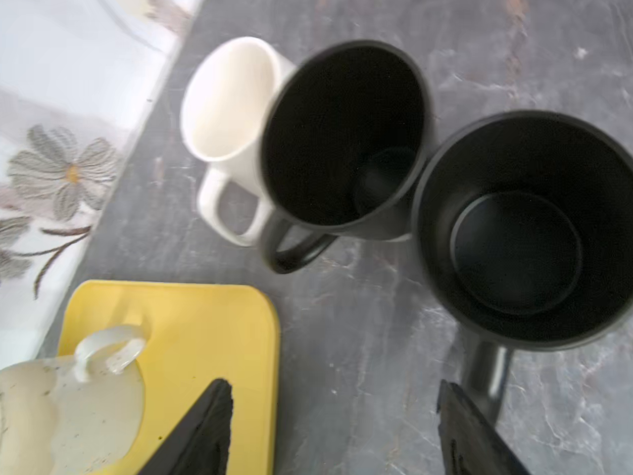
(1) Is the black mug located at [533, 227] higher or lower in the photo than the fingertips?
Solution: higher
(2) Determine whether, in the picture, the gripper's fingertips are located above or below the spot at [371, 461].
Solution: above
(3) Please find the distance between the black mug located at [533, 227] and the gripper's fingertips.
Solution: 6.3 inches
